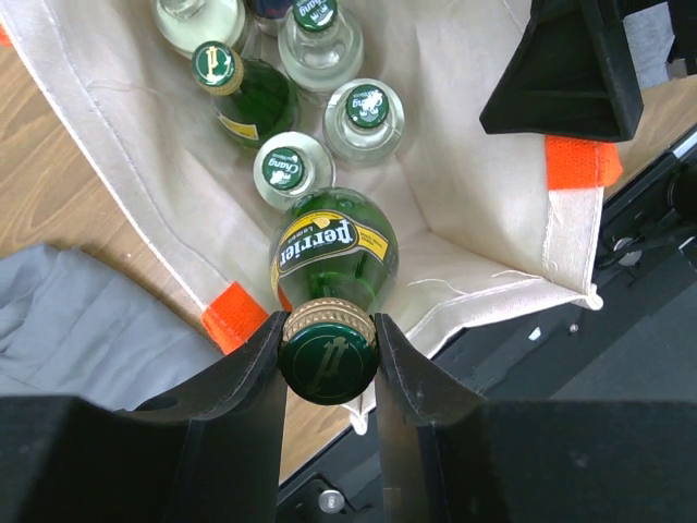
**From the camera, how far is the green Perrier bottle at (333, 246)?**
0.168 metres

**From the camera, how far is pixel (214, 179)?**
0.305 metres

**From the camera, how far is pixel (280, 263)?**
0.176 metres

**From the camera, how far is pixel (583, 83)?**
0.179 metres

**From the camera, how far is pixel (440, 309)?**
0.221 metres

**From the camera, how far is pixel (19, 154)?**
0.431 metres

